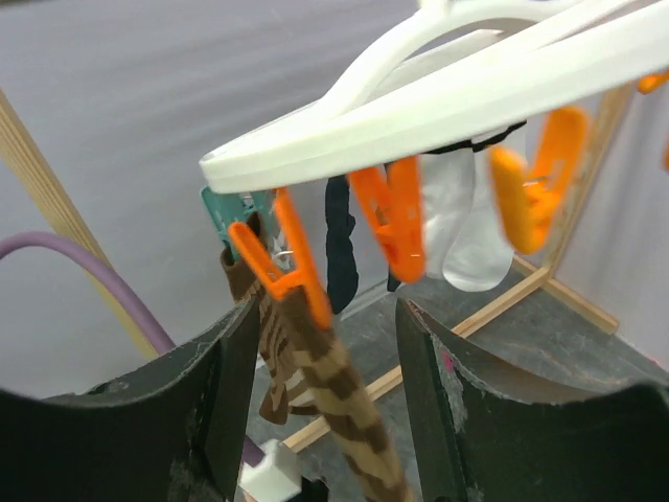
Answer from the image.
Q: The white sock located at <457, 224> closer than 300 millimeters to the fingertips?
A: No.
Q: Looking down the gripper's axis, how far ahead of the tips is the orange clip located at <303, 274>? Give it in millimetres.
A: About 22 millimeters along the axis.
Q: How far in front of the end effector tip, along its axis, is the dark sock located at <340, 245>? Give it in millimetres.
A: 245 millimeters along the approach axis.
